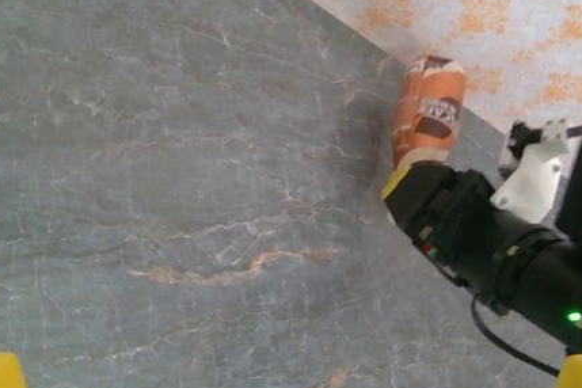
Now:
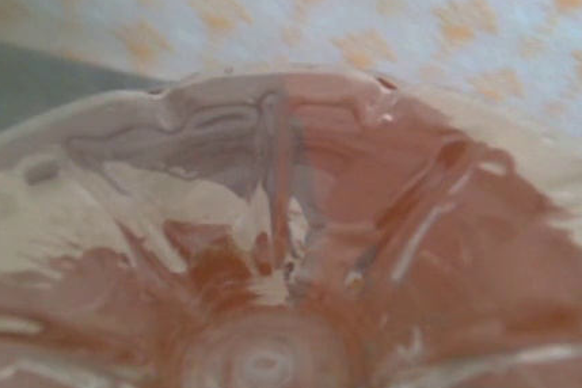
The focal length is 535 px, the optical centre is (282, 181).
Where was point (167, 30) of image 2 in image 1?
out of view
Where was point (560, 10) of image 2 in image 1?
out of view
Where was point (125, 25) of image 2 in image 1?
out of view
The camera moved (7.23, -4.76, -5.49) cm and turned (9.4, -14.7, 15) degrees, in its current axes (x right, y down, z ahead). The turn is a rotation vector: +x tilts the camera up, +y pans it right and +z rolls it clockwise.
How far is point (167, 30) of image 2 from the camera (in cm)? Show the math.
In image 1: out of view, so can't triangulate
Depth ≈ 52.2 cm
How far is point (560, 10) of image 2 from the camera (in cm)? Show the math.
In image 1: out of view, so can't triangulate
Depth ≈ 45.8 cm
